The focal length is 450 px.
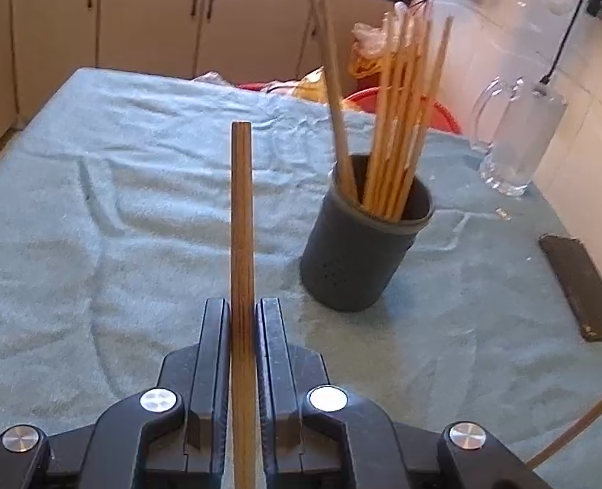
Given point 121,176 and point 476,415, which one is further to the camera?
point 121,176

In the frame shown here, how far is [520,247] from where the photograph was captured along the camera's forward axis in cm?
50.0

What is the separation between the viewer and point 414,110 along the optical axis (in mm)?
332

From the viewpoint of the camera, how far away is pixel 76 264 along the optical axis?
31.6 centimetres

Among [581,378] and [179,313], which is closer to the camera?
[179,313]

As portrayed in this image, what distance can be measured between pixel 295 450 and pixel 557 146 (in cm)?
83.9

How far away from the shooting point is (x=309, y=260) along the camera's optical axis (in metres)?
0.36

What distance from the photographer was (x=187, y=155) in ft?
1.51

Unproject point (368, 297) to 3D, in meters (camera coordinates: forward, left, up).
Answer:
(0.356, -0.055, -0.043)

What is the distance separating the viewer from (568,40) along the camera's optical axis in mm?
669

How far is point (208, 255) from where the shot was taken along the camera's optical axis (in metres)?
0.37

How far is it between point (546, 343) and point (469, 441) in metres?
0.39

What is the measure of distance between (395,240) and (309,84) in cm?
68.8

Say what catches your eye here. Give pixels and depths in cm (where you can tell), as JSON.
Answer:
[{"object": "teal cloth-covered table", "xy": [73, 265], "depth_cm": 31.5}, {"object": "dark grey utensil holder", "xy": [365, 250], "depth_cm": 31.5}, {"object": "wooden chopstick", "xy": [242, 221]}]

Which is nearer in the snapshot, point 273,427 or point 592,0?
point 273,427

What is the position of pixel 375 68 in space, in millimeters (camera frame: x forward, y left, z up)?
(1285, -239, 532)

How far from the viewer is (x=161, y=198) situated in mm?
400

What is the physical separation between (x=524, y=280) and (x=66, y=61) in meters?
1.61
